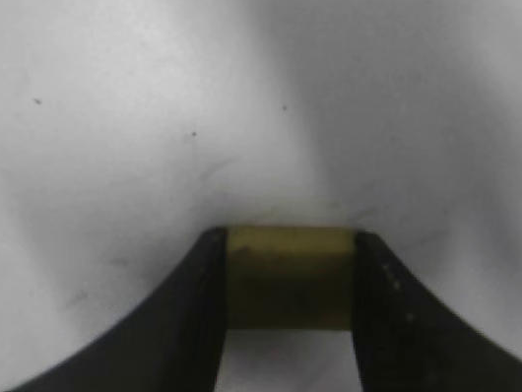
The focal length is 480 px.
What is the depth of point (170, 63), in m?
0.112
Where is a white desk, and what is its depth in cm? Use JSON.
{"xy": [161, 66], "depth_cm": 11.2}
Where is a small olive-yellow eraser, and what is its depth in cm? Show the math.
Location: (289, 279)
Endpoints: (289, 329), (290, 226)
Size in pixels = √((290 - 289)² + (329 - 226)²) = 103 px
Real size ≈ 2.4 cm
Depth = focal length × real size / size in pixels = 480 × 2.4 / 103 = 11.2 cm
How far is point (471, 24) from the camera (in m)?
0.112
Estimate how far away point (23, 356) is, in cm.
13.1
